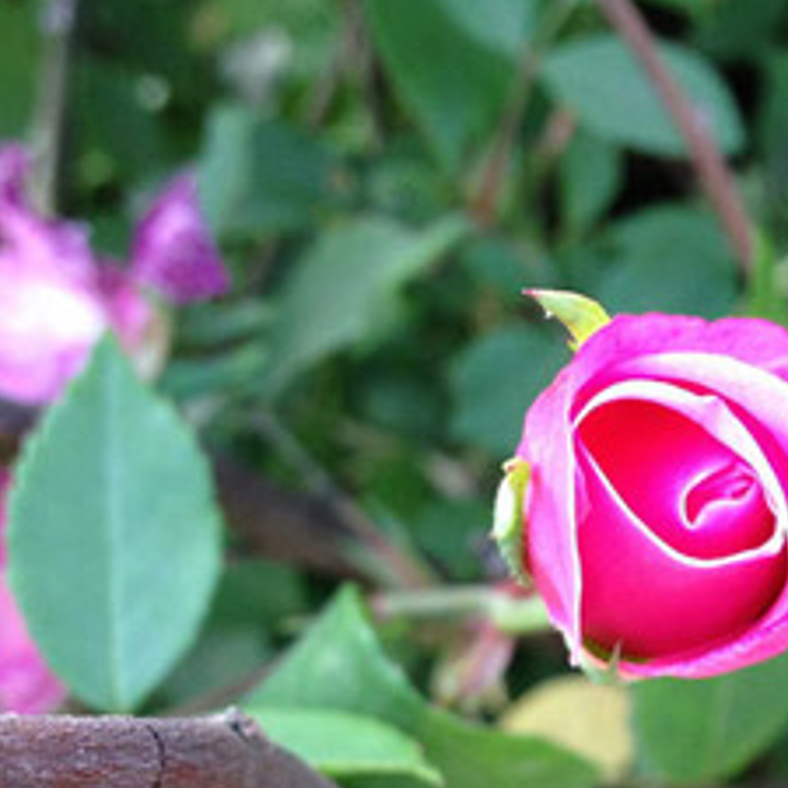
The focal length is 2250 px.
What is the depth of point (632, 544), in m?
0.13
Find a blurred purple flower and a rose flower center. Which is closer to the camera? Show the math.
Blurred purple flower: at (12, 358), depth ≈ 24.0 cm
Rose flower center: at (674, 530), depth ≈ 13.4 cm
Depths: 13.4 < 24.0
Closer to the camera: rose flower center
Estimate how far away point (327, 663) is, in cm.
17.5
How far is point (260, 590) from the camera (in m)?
0.27
